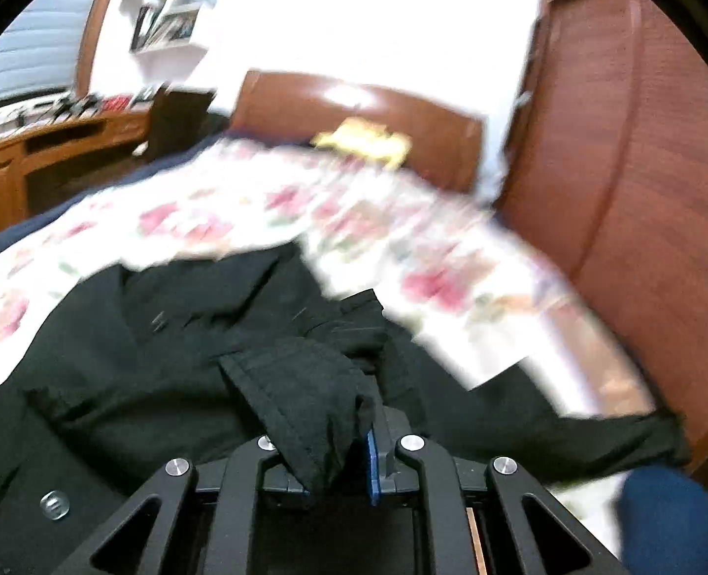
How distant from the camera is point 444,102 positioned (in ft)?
4.901

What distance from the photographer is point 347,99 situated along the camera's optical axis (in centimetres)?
147.0

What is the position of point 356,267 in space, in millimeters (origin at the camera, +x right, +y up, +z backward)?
(4, 31, -481)

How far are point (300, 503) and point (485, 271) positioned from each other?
1.913 ft

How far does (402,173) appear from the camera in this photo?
4.298ft

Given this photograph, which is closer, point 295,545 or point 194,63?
point 295,545

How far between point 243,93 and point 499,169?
1626 millimetres

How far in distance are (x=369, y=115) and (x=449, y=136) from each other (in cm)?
46.3

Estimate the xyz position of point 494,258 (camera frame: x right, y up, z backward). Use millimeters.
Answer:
(314, 66, -626)

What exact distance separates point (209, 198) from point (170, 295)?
0.400 meters

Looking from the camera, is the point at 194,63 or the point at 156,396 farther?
the point at 194,63

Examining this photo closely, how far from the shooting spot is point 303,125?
5.000ft

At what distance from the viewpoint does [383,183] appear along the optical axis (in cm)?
112.2

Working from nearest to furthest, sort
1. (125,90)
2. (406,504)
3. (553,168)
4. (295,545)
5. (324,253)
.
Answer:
(406,504)
(295,545)
(324,253)
(553,168)
(125,90)

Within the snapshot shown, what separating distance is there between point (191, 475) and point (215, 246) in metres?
0.447

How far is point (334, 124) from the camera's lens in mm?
1514

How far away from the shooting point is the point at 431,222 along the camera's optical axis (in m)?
0.800

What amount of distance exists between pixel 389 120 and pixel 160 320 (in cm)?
160.9

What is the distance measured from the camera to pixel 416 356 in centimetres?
28.3

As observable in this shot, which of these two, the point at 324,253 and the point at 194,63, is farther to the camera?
the point at 194,63

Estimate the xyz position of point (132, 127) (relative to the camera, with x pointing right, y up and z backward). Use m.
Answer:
(-1.172, 0.883, -1.137)

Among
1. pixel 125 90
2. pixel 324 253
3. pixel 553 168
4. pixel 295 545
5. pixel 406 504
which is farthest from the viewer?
pixel 125 90

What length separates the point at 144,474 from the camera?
0.391 ft
